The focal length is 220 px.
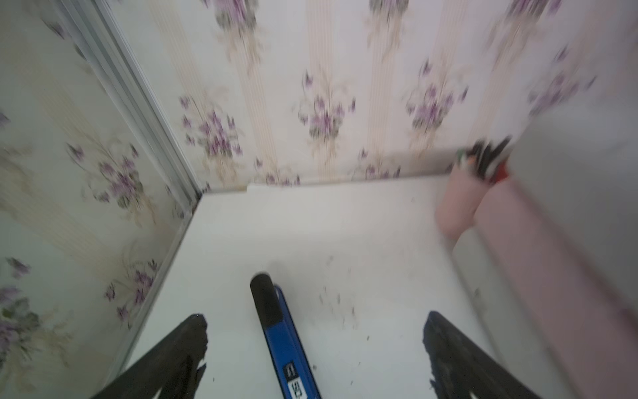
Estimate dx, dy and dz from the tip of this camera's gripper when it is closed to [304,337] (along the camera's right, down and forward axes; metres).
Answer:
(-0.014, 0.120, 0.195)

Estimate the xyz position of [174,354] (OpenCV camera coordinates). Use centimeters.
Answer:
(-4.6, 4.9, 7.4)

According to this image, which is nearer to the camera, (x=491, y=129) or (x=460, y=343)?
(x=460, y=343)

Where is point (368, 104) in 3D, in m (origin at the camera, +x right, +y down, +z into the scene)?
(0.098, -0.158, 0.409)

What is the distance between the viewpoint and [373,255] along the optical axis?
1.189 ft

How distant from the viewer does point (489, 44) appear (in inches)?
14.23

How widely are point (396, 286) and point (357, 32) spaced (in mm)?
364

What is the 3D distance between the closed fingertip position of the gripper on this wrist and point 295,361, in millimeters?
184

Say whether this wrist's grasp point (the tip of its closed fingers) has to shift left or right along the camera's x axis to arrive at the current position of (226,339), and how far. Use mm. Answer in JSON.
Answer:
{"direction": "left", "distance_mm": 117}

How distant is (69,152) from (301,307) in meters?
0.358

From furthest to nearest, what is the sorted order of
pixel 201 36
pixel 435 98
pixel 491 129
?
pixel 491 129 → pixel 435 98 → pixel 201 36

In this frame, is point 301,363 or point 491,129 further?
point 491,129

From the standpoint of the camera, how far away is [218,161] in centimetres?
46.9

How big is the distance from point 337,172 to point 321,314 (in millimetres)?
286

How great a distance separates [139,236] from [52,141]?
0.554ft

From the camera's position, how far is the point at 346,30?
34.2 centimetres

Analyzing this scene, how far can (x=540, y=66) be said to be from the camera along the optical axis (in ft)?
1.283

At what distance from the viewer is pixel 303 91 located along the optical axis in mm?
392

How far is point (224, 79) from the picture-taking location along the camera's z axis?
1.233ft

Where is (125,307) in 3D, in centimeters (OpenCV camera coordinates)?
(-29.1, 15.9, 34.3)

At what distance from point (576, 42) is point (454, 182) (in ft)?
1.044

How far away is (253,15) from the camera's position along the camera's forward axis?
0.327 m

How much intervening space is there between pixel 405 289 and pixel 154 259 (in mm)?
428

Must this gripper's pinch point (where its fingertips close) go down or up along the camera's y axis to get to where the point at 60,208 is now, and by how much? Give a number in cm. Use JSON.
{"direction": "up", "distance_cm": 3.7}

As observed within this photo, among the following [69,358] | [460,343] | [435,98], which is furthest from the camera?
[435,98]

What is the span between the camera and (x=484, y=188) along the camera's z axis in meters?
0.285

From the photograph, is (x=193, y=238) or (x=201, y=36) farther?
(x=193, y=238)
